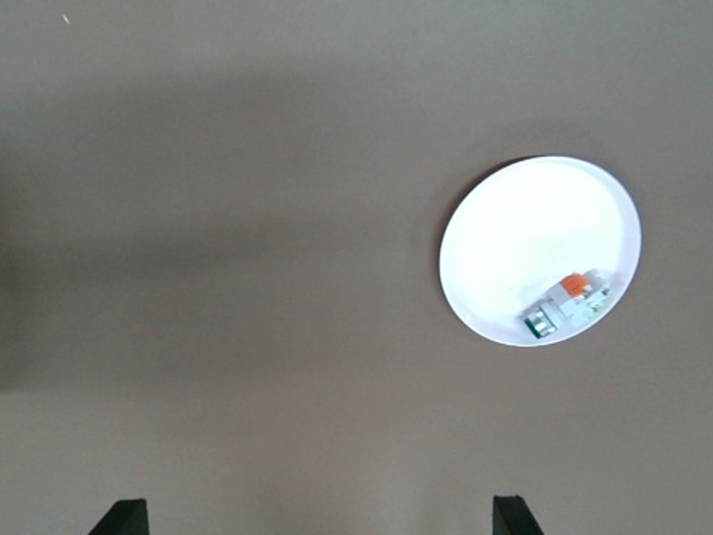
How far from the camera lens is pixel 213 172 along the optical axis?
517mm

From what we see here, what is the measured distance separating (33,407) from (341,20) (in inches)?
19.19

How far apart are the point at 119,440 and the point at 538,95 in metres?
0.54

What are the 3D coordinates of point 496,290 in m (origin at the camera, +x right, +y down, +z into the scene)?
(0.135, 0.022, 0.561)

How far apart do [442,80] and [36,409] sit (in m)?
0.52

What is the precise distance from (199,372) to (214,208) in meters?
0.17

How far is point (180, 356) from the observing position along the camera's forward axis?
0.58 metres

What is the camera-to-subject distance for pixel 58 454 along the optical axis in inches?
24.41

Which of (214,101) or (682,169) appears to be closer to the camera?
(214,101)

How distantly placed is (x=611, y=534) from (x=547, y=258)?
38.3cm

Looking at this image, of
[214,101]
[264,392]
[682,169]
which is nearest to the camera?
[214,101]

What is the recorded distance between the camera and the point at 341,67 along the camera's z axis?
48.9 cm

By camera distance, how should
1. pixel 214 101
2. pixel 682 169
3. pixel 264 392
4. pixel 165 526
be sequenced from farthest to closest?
1. pixel 165 526
2. pixel 264 392
3. pixel 682 169
4. pixel 214 101

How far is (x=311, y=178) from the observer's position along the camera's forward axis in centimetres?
52.1

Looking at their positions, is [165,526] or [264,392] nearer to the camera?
[264,392]

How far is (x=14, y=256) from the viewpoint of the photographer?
0.54 metres

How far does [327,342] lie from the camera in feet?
1.90

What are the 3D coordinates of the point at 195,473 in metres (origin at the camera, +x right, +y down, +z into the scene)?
(-0.179, 0.229, 0.634)

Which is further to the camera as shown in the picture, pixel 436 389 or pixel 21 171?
pixel 436 389

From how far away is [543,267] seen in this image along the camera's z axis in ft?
1.82

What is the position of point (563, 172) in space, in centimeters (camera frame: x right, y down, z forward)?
(18.3, -8.4, 52.0)

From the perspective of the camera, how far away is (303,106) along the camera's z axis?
0.50 m

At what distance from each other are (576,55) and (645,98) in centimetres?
7.5
